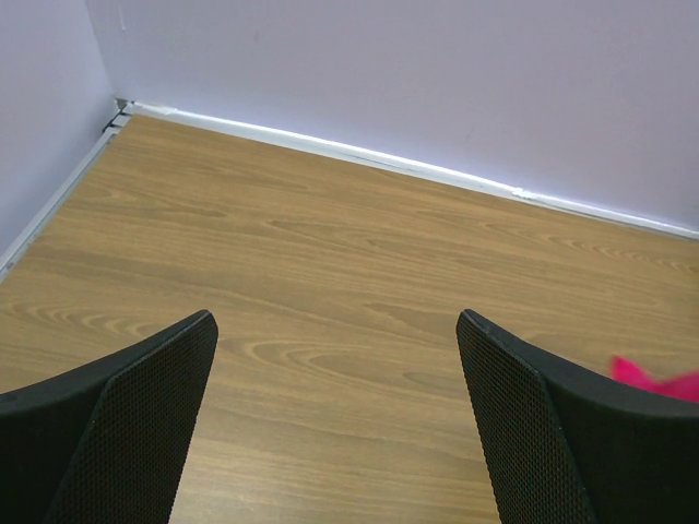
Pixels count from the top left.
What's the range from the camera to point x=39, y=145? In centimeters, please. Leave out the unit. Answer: 50.2
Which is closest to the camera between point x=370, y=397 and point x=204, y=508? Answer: point x=204, y=508
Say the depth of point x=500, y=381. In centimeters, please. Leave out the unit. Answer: 10.7
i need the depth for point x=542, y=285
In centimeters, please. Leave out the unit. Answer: 53.7
